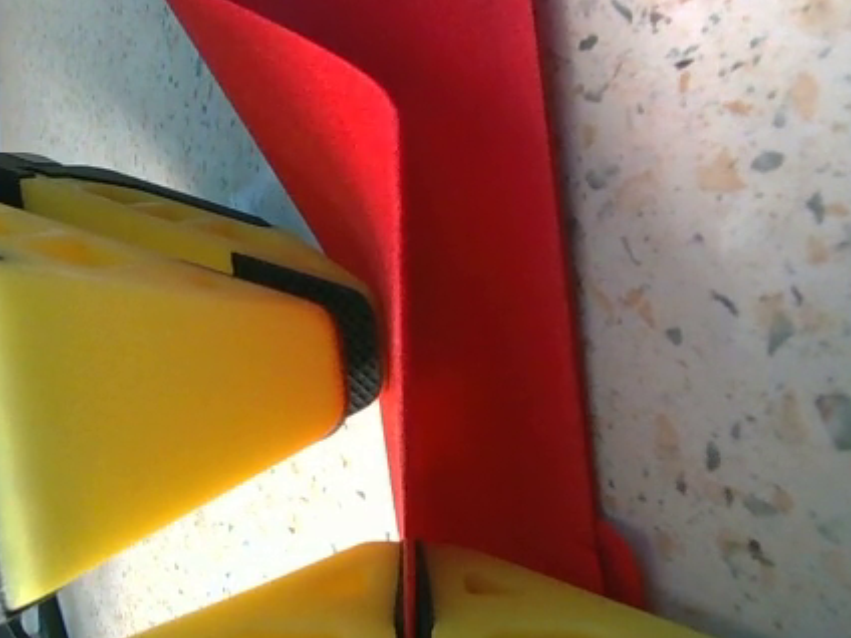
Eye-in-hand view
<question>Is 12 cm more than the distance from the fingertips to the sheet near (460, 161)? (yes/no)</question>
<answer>yes</answer>
